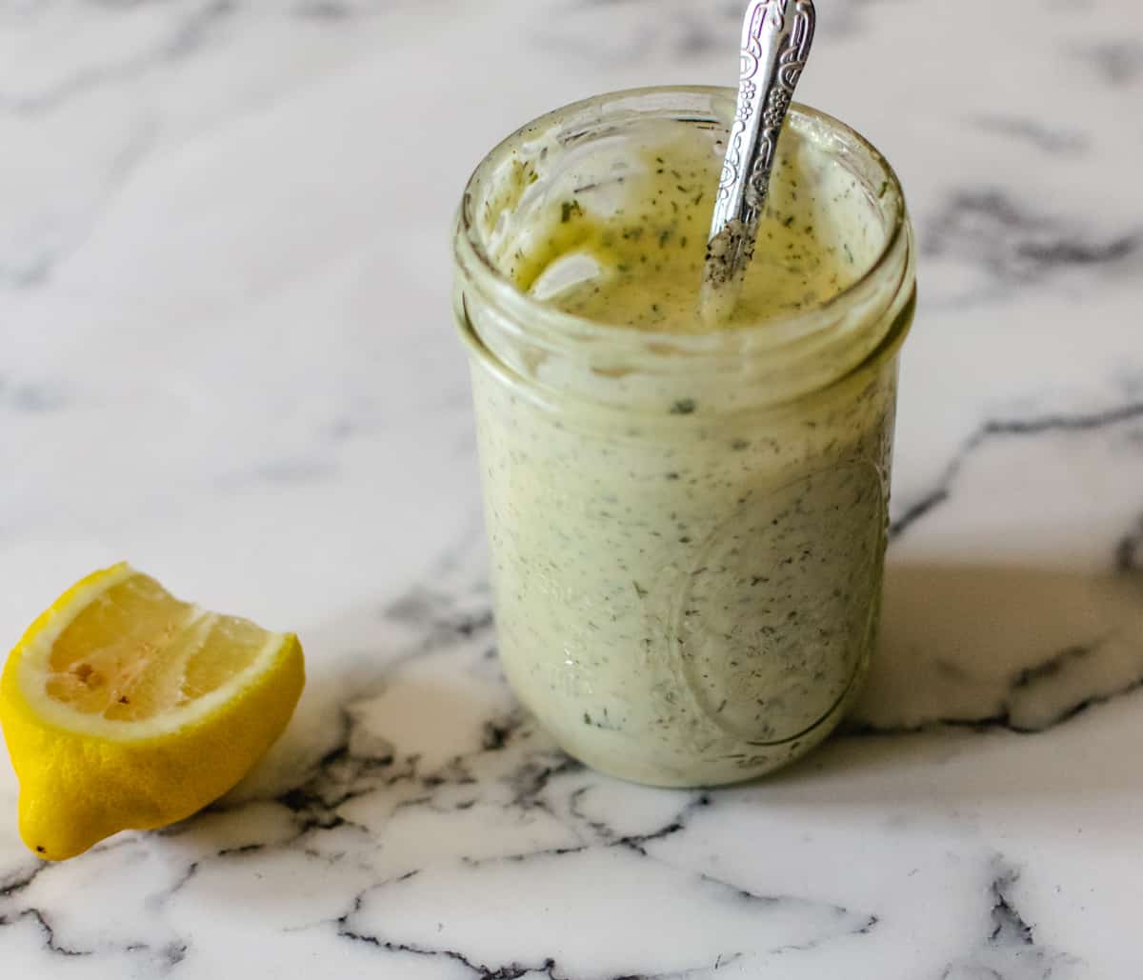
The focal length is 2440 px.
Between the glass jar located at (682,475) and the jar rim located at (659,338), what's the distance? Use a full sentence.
The estimated distance from the jar rim located at (659,338) to the glass jar located at (682,475) is 29 mm.
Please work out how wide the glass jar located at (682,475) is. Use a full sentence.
The glass jar located at (682,475) is approximately 75 mm in width.
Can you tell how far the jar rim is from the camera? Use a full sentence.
In camera coordinates, the jar rim has a depth of 422 mm.
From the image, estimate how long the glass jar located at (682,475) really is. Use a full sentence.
Measured end to end, the glass jar located at (682,475) is approximately 129 mm.
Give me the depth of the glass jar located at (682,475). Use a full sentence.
The distance from the camera to the glass jar located at (682,475) is 438 mm.
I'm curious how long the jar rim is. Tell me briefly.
Along its longest axis, the jar rim measures 79 mm.
